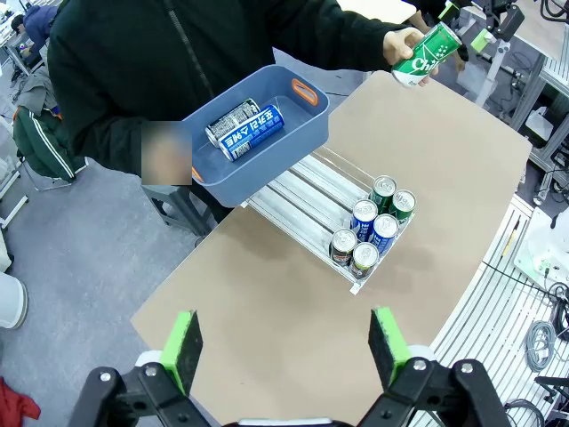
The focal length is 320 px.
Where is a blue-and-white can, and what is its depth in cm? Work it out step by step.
Location: (268, 122)
Edge pixels: (223, 152), (280, 113)
Size in the image = √((280 − 223)² + (152 − 113)²) = 69 px
Actual size ≈ 13.4 cm
Depth = focal length × actual size / size in the image = 320 × 13.4 / 69 = 62.1 cm
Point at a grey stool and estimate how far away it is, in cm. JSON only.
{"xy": [188, 218], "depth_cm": 163.0}
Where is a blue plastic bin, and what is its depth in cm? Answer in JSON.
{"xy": [232, 181], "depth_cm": 52.8}
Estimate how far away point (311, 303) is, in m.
0.716
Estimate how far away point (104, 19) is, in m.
0.462
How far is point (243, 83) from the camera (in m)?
0.623
